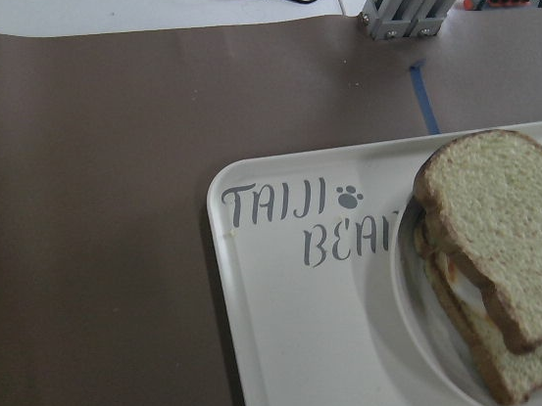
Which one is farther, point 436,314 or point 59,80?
point 59,80

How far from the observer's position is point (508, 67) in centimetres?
41.8

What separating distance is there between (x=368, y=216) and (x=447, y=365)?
11.6 centimetres

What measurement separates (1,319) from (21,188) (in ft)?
0.307

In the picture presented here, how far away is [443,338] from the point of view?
1.053 feet

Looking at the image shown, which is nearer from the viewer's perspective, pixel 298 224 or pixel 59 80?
pixel 298 224

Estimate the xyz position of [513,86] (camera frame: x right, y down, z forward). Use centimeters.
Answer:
(22.1, -10.7, 41.3)

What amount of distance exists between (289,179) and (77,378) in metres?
0.199

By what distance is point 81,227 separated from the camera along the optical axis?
12.75 inches

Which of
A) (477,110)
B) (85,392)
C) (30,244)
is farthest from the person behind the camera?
(477,110)

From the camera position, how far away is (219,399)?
297 mm

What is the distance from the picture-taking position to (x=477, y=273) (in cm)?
29.8

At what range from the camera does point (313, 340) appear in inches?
12.31

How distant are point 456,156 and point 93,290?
27.4 cm

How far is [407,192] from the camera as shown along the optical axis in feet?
1.179

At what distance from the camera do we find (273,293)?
322 millimetres

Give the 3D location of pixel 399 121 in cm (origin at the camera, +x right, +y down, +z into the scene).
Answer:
(10.9, -6.9, 38.5)

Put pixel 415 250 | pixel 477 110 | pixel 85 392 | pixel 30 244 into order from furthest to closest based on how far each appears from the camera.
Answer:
pixel 477 110
pixel 415 250
pixel 30 244
pixel 85 392

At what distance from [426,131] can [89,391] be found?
0.320 metres

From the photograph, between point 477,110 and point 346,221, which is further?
point 477,110

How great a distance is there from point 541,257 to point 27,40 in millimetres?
427

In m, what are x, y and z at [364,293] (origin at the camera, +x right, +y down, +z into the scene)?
(0.066, 0.064, 0.326)

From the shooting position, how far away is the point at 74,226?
323 millimetres
